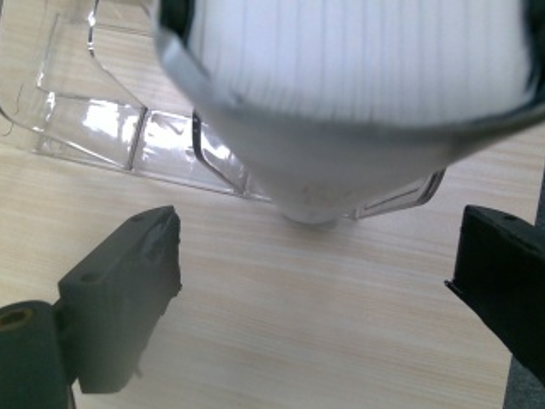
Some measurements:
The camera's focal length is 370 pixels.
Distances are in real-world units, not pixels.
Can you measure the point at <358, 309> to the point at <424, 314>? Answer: 42 millimetres
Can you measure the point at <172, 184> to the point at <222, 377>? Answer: 132 millimetres
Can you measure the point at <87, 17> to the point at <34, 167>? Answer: 115 millimetres
